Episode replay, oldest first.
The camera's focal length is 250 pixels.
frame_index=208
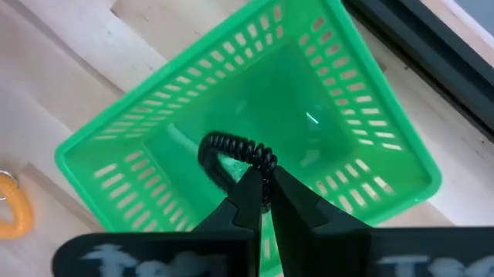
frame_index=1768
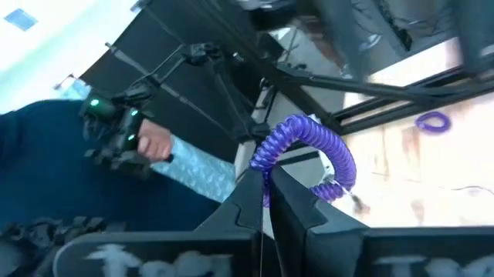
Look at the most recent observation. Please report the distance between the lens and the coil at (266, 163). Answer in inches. 4.0 inches
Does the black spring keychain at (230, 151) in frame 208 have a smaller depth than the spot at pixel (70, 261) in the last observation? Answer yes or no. no
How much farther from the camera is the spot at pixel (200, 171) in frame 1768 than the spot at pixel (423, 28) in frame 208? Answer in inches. 98.0 inches
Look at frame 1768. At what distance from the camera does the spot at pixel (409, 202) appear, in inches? 17.0 inches
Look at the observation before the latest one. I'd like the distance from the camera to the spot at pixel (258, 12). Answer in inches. 4.1 inches
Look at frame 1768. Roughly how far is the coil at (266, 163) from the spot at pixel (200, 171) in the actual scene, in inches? 102.1 inches
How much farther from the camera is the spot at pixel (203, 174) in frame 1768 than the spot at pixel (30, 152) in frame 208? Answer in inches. 95.6 inches
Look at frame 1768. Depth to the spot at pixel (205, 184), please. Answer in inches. 102.0 inches
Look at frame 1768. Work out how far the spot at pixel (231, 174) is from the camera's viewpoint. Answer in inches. 110.6 inches
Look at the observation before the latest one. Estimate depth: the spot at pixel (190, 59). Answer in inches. 4.4 inches
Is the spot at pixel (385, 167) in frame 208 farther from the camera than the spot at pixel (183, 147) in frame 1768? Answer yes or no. no
